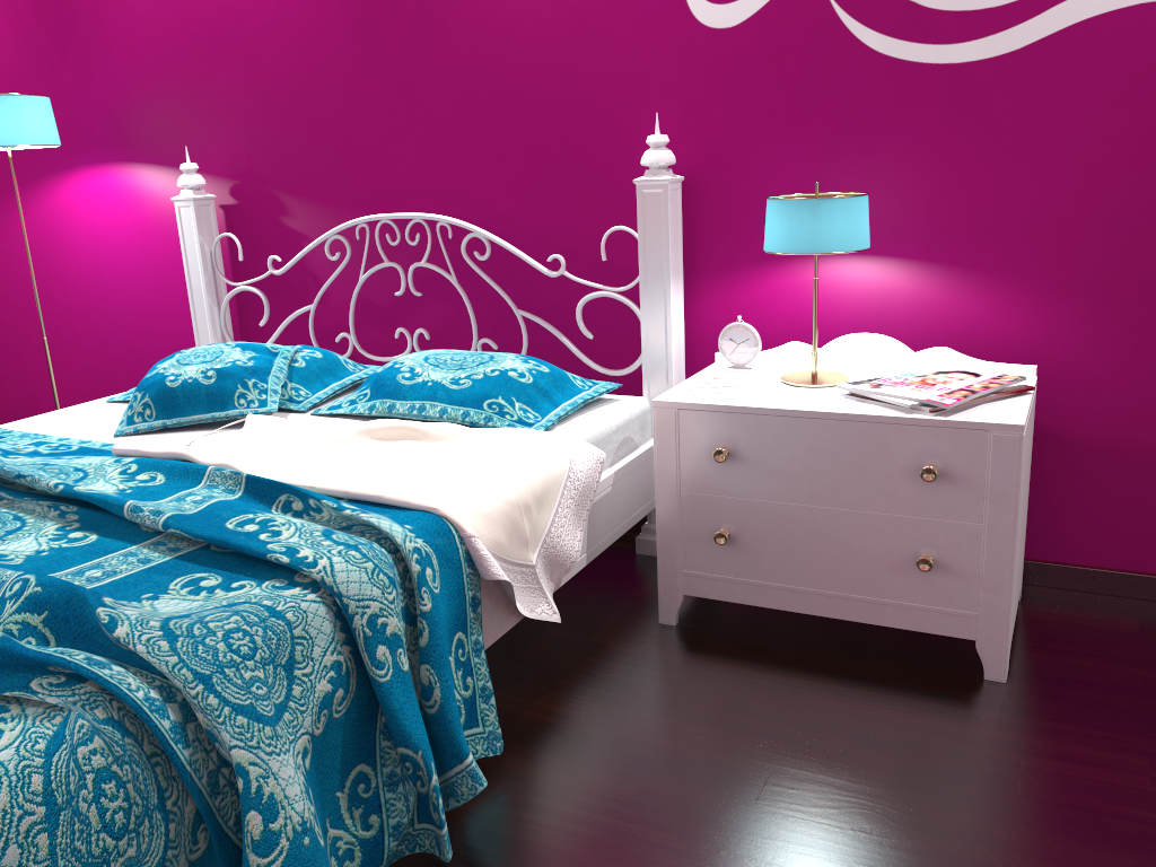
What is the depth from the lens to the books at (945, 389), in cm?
208.1
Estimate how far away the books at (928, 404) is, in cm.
209.1
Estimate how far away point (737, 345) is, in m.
2.345
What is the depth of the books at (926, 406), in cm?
208.9
